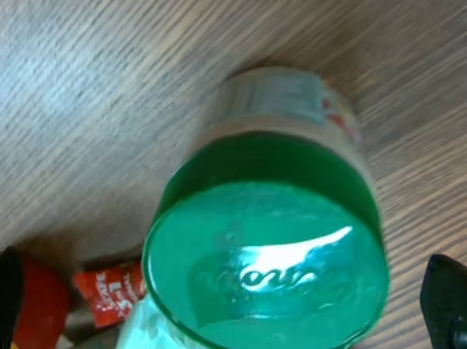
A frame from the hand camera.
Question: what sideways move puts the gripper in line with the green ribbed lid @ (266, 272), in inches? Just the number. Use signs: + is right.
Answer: +0.5

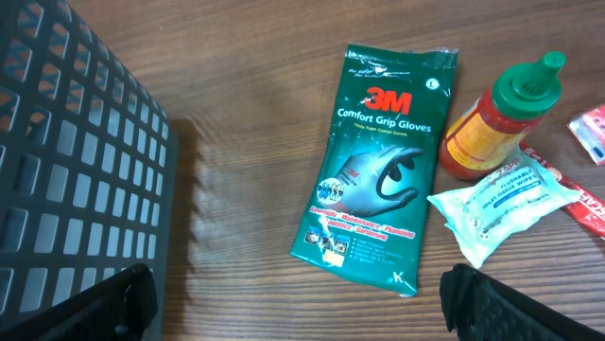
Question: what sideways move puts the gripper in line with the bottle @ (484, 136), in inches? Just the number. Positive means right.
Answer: +6.1

